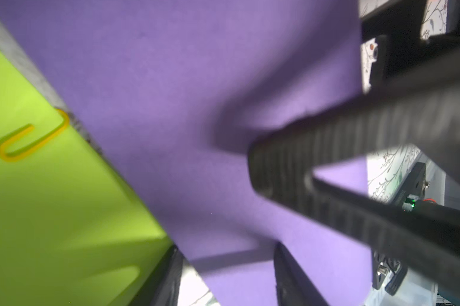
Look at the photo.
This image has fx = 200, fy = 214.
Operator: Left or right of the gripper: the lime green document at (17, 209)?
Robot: Left
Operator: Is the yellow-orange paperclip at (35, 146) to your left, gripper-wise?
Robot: Yes
